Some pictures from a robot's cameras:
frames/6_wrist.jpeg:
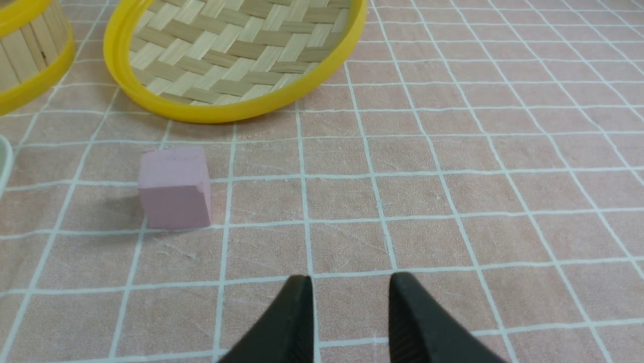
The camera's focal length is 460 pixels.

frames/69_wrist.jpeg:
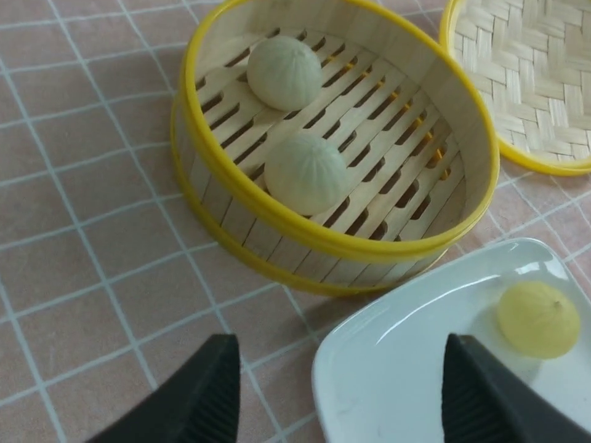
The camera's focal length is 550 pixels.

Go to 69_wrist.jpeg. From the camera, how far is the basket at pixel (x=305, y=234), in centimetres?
29.8 cm
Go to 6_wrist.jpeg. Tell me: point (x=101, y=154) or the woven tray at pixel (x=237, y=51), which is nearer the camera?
point (x=101, y=154)
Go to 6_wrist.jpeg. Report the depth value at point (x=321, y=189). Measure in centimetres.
29.9 cm
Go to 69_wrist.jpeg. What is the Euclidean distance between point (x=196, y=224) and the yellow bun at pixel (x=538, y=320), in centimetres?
22.7 cm
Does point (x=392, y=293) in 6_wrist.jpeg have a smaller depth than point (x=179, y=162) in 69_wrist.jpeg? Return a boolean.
true
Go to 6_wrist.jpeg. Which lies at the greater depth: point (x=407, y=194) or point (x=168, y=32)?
point (x=168, y=32)
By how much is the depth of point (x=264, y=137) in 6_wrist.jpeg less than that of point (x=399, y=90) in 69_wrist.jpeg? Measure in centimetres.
9.7 cm
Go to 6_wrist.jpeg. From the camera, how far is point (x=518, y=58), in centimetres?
43.4 cm
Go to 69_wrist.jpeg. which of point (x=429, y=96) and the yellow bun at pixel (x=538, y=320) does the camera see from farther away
point (x=429, y=96)
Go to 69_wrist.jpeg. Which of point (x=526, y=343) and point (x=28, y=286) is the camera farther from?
point (x=526, y=343)
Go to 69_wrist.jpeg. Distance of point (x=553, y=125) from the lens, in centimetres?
50.3 cm
